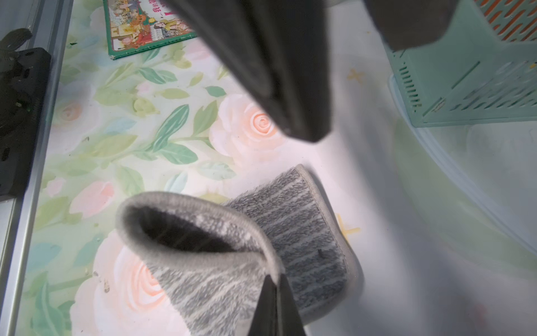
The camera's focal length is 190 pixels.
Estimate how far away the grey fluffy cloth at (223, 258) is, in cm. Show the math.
Actual size ≈ 16.9 cm
Opposite edges: (151, 271), (342, 237)
Size in pixels = √((342 - 151)² + (271 - 237)²) = 194 px
Depth = focal length · actual size / size in pixels = 190 · 16.9 / 194 = 16.6 cm
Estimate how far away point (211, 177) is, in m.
0.196
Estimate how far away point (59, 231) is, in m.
0.182
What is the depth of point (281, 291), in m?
0.079
